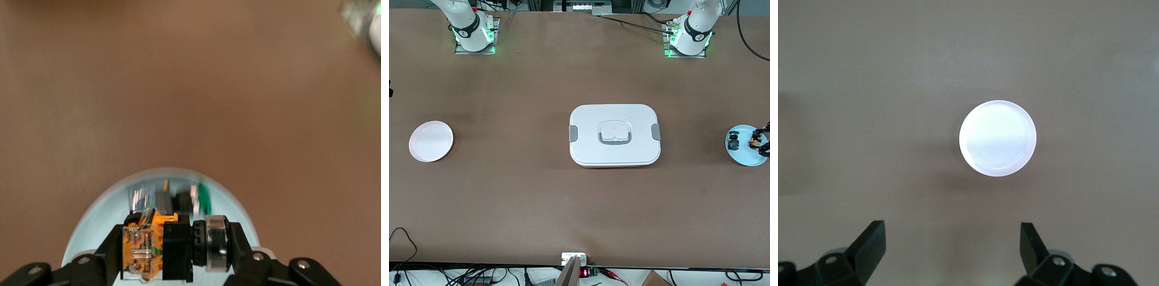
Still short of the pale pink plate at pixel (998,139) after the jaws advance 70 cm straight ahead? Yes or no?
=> no
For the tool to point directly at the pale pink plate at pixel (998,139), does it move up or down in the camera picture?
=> up
